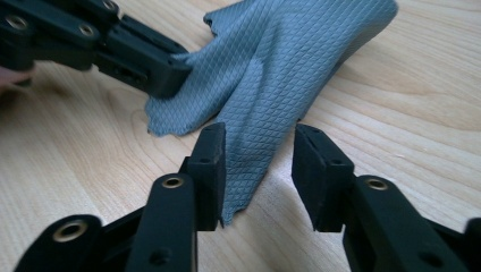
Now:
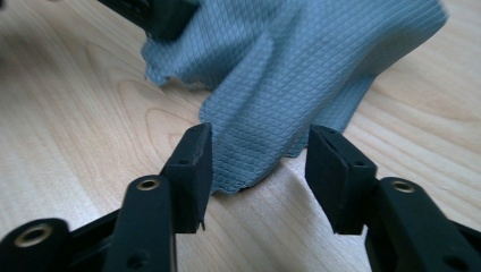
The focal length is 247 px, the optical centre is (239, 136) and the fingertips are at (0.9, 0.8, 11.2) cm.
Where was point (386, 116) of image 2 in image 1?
[346, 96]
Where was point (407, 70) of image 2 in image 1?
[368, 54]
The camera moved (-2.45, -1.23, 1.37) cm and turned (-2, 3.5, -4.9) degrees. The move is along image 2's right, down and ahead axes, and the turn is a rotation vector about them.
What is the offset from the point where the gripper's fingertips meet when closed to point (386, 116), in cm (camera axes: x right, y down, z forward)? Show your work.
Same point in image 1: (346, 96)
Lens distortion: small
Without the rotation = (346, 96) rotated by (2, -3.5, 4.9) degrees = (332, 97)
Shift in x = 332 - 386 = -54 px
Pixels from centre = 332 - 239 = 93 px
Depth = (focal length × move right - pixels from centre × move ahead) / shift = (247 × (-2.45) - 93 × 1.37) / (-54) = (-605.15 - 127.41) / (-54) = -732.56 / (-54) = 13.6 cm
Right of the camera = (x - centre x) × depth / focal length = (386 - 239) × 13.6 / 247 = 8.1 cm
Down from the camera = (y - centre y) × depth / focal length = (116 - 136) × 13.6 / 247 = -1.1 cm
Offset = (right, down, depth) - fingertips = (8.1, -1.1, 13.6) - (0.9, 0.8, 11.2) = (7.2, -1.9, 2.4) cm
Would closing now pinch that exact spot? no
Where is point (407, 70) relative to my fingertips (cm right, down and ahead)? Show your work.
Same point in image 1: (368, 54)
Lens distortion: small
Without the rotation = (368, 54) rotated by (2, -3.5, 4.9) degrees = (357, 57)
Shift in x = 357 - 407 = -50 px
Pixels from centre = 357 - 239 = 118 px
Depth = (focal length × move right - pixels from centre × move ahead) / shift = (247 × (-2.45) - 118 × 1.37) / (-50) = (-605.15 - 161.66) / (-50) = -766.81 / (-50) = 15.3 cm
Right of the camera = (x - centre x) × depth / focal length = (407 - 239) × 15.3 / 247 = 10.4 cm
Down from the camera = (y - centre y) × depth / focal length = (70 - 136) × 15.3 / 247 = -4.1 cm
Offset = (right, down, depth) - fingertips = (10.4, -4.1, 15.3) - (0.9, 0.8, 11.2) = (9.5, -4.9, 4.1) cm
Would closing now pinch that exact spot? no
